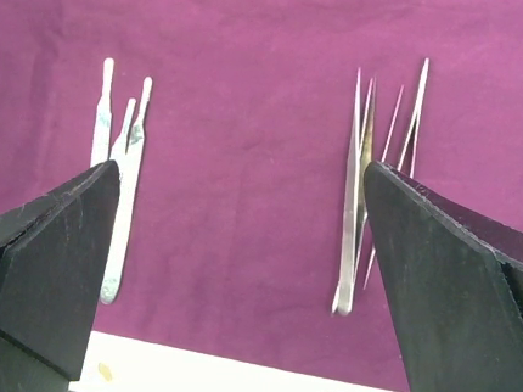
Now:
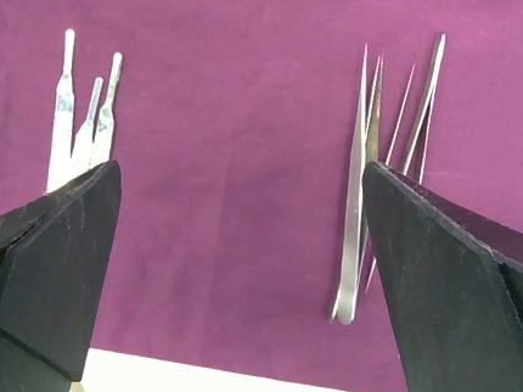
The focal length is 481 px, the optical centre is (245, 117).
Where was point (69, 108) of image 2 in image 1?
[107, 125]
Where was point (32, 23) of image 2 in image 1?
[78, 54]
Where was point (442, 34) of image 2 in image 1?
[426, 58]
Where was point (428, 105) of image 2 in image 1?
[415, 120]
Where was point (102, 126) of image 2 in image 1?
[134, 139]
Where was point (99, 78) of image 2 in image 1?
[132, 99]
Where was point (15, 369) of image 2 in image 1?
on the gripper
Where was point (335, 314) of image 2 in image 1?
[335, 308]
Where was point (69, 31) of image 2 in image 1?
[109, 59]
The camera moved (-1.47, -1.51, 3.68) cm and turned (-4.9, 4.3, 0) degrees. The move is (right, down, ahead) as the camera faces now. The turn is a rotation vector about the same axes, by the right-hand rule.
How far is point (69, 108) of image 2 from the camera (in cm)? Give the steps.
Same point in image 1: (107, 125)
Lens distortion: small
With the camera's turn undone = (107, 125) rotated by (4.9, -4.3, 0) degrees = (67, 83)
Disparity in y = 83 - 108 = -25 px
Pixels from centre = 83 - 117 = -34 px
Depth = (focal length * move down - pixels from centre * move ahead) / disparity = (481 * (-1.51) - (-34) * 3.68) / (-25) = (-726.31 - (-125.12)) / (-25) = -601.19 / (-25) = 24.0 cm
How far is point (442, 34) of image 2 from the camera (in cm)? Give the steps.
Same point in image 1: (426, 58)
Lens distortion: small
With the camera's turn undone = (426, 58) rotated by (4.9, -4.3, 0) degrees = (388, 18)
Disparity in x = 388 - 442 = -54 px
Pixels from centre = 388 - 245 = 143 px
Depth = (focal length * move right - pixels from centre * move ahead) / disparity = (481 * (-1.47) - 143 * 3.68) / (-54) = (-707.07 - 526.24) / (-54) = -1233.31 / (-54) = 22.8 cm
